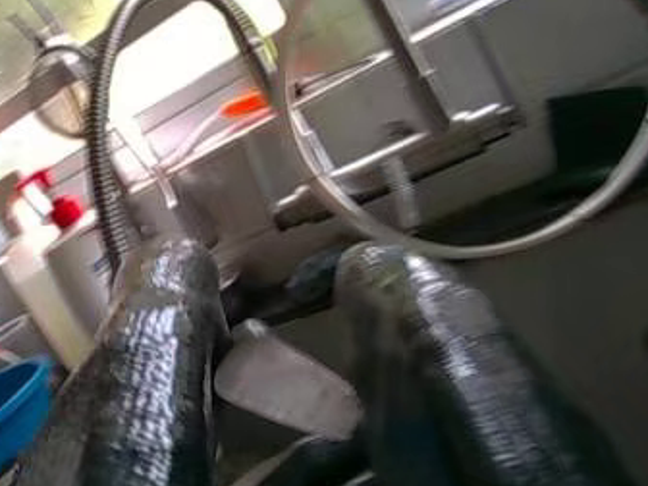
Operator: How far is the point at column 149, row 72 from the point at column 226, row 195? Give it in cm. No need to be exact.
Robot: ~17 cm
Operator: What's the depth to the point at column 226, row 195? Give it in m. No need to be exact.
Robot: ~0.63 m
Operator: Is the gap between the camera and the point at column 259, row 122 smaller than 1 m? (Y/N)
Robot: Y
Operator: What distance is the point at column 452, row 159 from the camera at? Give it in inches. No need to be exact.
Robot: ~20 in
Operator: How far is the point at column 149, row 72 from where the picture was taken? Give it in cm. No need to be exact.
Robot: ~72 cm
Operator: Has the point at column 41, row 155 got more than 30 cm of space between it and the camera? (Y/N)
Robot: Y
